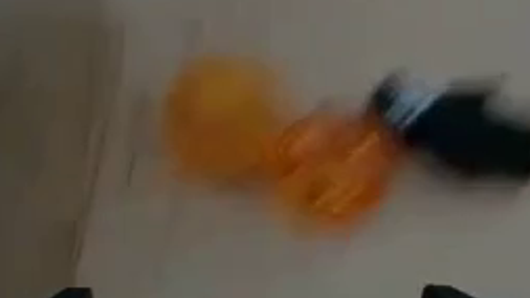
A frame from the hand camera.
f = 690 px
(1) Once the picture is given a quarter turn to the right, is the orange ball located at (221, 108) positioned higher or lower than the orange pumpkin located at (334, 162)?
[A] lower
[B] higher
Solution: B
(2) If the picture were reflected across its vertical centre line, is the orange ball then to the right or left of the orange pumpkin?
[A] left
[B] right
Solution: B
